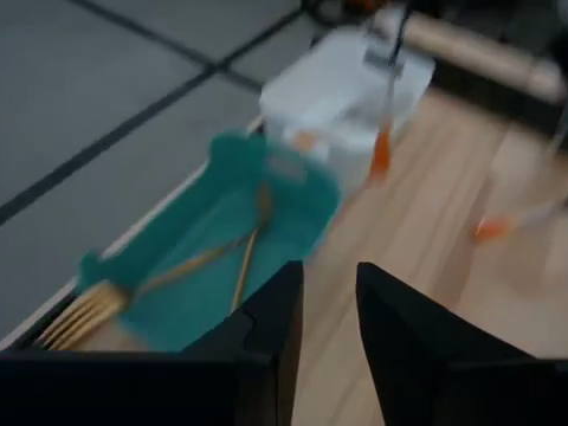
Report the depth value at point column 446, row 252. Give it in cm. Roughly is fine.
40 cm.

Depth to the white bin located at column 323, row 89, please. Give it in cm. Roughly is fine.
52 cm.

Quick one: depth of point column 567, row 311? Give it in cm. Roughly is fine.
36 cm.

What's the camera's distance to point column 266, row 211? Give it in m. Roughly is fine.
0.41 m.

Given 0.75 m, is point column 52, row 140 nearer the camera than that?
No.

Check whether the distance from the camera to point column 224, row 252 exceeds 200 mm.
Yes.

